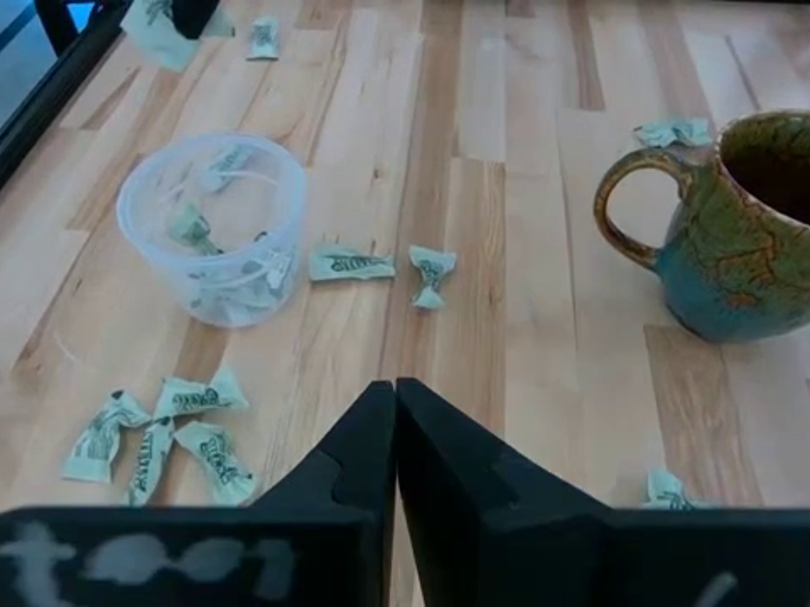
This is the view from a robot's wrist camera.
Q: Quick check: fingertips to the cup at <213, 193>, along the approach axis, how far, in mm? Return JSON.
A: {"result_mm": 269}
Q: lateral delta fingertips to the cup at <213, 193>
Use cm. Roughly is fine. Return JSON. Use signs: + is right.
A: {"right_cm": -10}
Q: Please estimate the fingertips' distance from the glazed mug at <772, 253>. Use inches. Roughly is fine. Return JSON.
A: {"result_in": 10}
